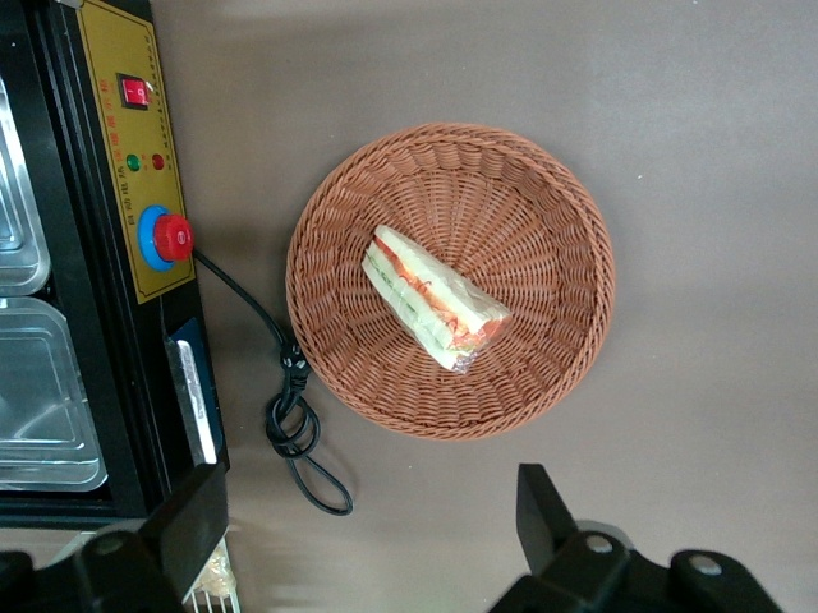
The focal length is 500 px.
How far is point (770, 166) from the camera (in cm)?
43.9
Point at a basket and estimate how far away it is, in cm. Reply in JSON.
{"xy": [543, 236], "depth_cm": 47.0}
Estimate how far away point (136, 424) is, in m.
0.409
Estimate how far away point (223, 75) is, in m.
0.462
